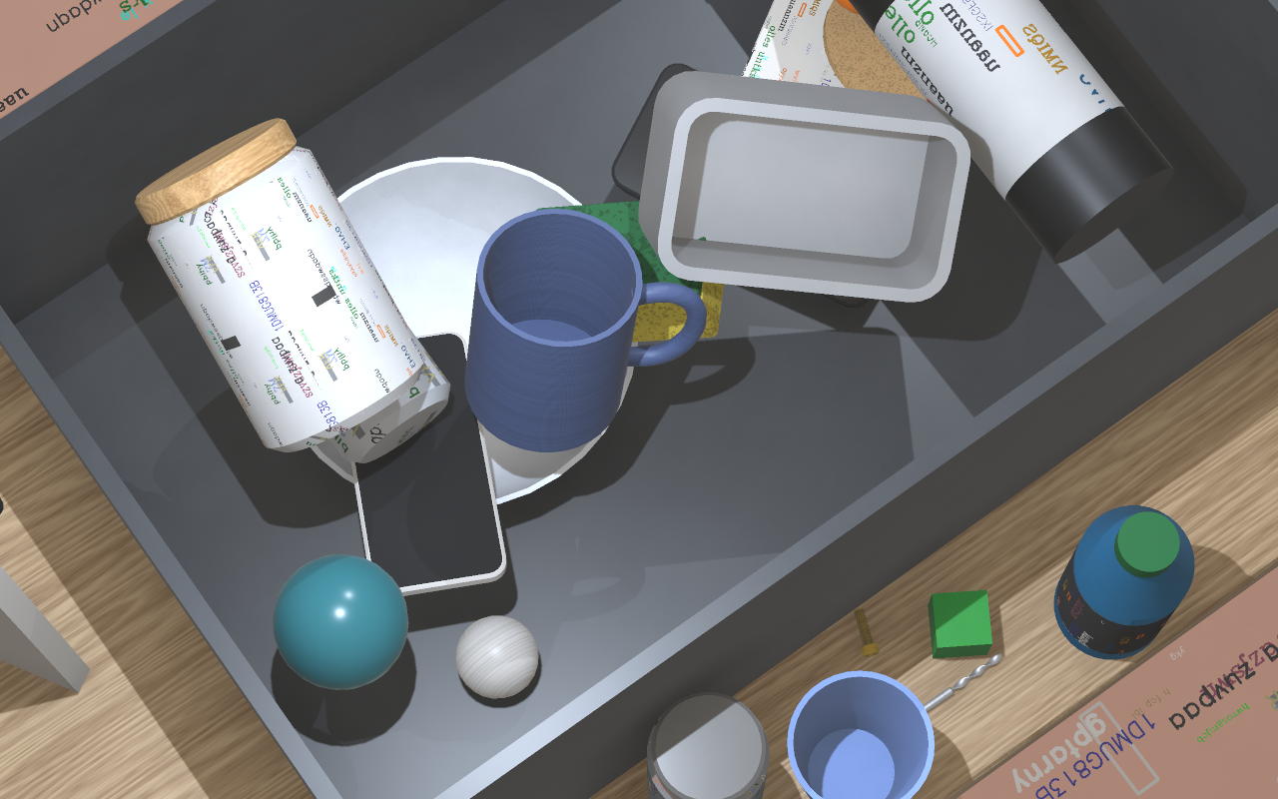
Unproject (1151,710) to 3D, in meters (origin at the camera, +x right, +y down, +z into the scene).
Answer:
(0.417, 0.253, 2.624)

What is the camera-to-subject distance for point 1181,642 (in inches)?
103.91

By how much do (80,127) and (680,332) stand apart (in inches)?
12.28

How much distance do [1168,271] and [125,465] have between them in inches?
22.51

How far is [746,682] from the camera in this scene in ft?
5.51

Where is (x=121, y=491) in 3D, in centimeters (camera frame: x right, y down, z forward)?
(-24.0, 4.3, 149.4)

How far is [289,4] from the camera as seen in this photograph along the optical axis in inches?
63.74

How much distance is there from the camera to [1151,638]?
166.9 cm

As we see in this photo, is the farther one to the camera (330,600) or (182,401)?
(182,401)

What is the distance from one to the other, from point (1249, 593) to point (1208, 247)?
37.38 inches

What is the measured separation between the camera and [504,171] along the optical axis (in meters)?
1.70

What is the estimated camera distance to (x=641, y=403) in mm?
1730

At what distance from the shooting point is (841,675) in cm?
160.3

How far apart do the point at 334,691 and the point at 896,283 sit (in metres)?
0.37

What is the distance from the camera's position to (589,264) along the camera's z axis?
5.201ft

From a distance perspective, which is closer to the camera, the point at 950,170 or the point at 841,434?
the point at 950,170

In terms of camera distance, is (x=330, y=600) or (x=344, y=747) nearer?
(x=330, y=600)

